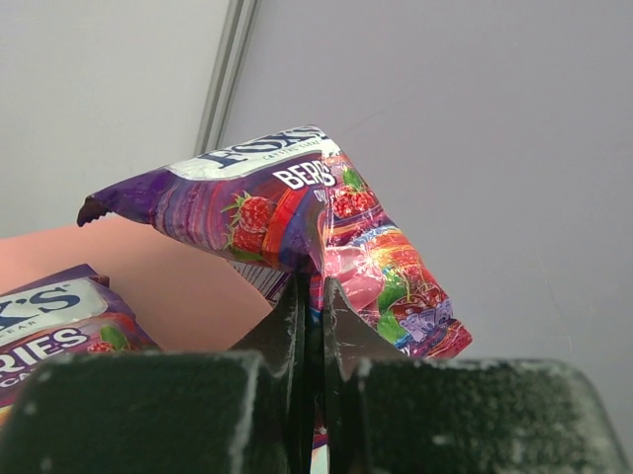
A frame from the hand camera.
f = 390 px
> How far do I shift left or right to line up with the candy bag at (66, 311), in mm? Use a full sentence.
The lateral offset of the candy bag at (66, 311) from the gripper fingertips is 98 millimeters left.
